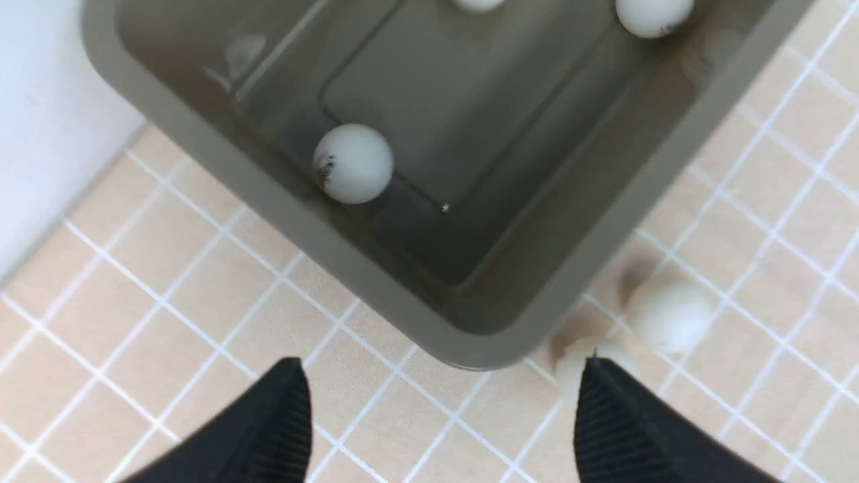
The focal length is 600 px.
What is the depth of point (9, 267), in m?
0.318
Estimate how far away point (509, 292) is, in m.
0.275
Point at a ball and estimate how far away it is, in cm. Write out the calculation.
Location: (353, 156)
Edge pixels: (313, 164), (393, 164)
Span in pixels = 393 - 313 = 80 px
Physical span: about 4.1 cm
Distance = focal length * physical span / span in pixels = 600 * 4.1 / 80 = 30.8 cm
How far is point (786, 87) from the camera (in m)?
0.355
